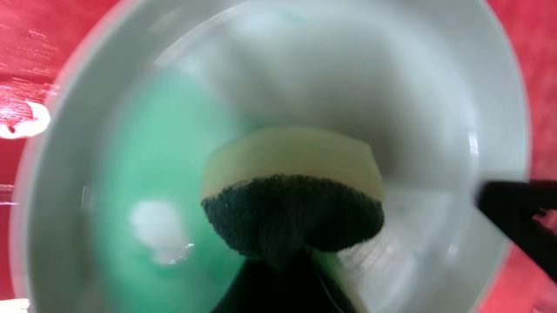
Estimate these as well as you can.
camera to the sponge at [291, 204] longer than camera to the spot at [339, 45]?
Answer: No
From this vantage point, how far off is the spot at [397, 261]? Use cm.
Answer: 14.0 centimeters
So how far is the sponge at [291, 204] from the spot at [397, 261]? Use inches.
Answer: 3.6 inches
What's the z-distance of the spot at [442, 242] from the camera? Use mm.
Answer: 152 millimeters
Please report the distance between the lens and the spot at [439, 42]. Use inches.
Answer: 4.7 inches
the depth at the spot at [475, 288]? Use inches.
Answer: 6.6 inches
